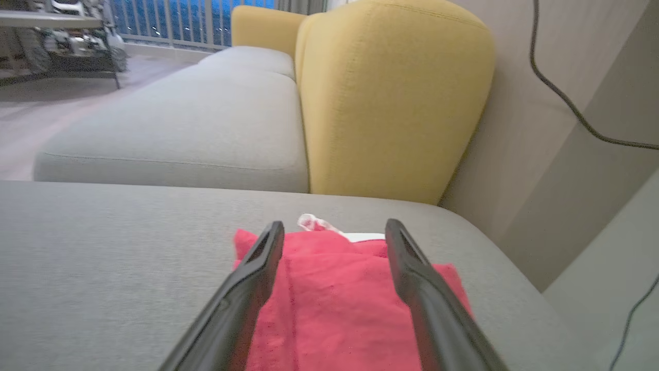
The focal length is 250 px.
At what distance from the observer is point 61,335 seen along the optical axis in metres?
0.179

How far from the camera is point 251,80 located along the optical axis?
41.57 inches

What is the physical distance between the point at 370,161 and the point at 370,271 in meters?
0.358

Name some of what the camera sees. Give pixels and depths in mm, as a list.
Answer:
- red cloth (334, 299): 161 mm

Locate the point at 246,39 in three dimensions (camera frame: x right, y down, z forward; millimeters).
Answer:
(-747, -1305, 2273)

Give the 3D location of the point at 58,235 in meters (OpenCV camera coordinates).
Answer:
(-0.284, 0.053, 0.256)

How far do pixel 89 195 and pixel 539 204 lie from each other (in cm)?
66.5

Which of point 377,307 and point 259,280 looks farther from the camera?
point 377,307

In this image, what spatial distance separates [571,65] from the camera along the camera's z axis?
1.136 feet

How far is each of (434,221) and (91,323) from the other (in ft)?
1.448

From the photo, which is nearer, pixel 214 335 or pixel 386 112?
pixel 214 335

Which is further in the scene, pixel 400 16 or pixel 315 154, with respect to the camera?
pixel 315 154

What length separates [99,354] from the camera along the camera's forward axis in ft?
0.572

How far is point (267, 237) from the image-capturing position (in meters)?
0.097

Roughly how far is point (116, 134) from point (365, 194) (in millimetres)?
547

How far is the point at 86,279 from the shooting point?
0.220m

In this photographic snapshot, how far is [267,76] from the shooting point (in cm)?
118.5

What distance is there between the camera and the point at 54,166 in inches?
18.95
